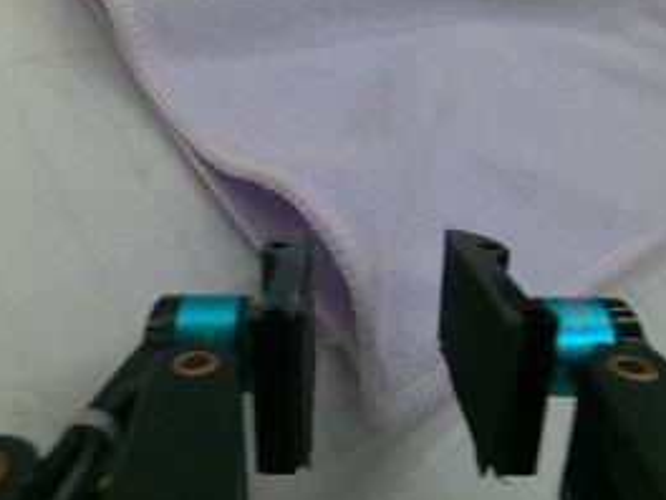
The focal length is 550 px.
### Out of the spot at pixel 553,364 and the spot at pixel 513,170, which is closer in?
The spot at pixel 553,364

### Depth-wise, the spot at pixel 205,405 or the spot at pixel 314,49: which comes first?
The spot at pixel 205,405

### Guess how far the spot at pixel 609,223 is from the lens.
18.4 cm

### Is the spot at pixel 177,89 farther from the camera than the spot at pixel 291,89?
No

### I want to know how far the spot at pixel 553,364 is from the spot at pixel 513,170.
11.8 cm

